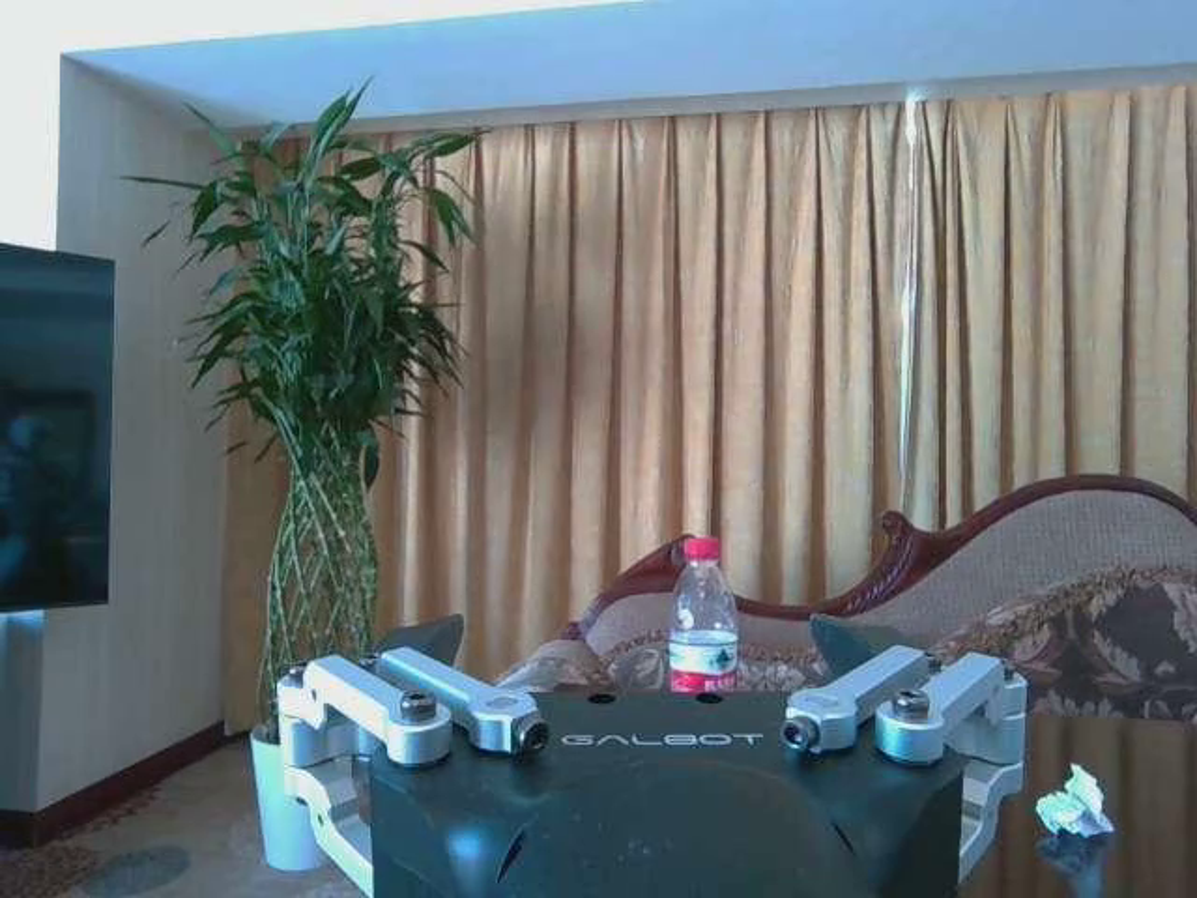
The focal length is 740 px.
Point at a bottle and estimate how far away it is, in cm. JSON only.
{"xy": [702, 614], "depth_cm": 66.6}
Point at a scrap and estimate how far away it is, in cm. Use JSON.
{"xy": [1074, 799], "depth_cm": 55.1}
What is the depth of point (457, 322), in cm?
274.9
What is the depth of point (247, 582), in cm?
284.8
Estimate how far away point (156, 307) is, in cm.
250.9
